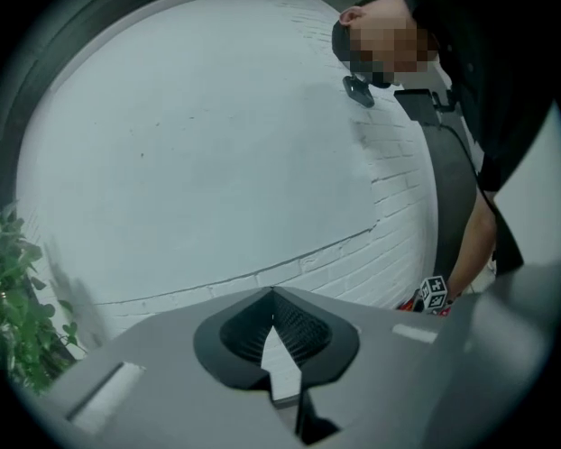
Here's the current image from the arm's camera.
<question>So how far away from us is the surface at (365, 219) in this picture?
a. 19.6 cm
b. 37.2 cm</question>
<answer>b. 37.2 cm</answer>
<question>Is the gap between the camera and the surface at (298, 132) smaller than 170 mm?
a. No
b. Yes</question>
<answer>a. No</answer>
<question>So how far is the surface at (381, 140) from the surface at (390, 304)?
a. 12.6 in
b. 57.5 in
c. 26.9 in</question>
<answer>c. 26.9 in</answer>
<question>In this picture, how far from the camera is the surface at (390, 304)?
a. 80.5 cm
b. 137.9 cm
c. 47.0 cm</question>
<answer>c. 47.0 cm</answer>
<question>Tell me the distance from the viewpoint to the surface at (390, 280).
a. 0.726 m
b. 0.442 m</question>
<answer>b. 0.442 m</answer>
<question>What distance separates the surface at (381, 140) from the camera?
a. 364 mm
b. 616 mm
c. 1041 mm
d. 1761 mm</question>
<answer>a. 364 mm</answer>
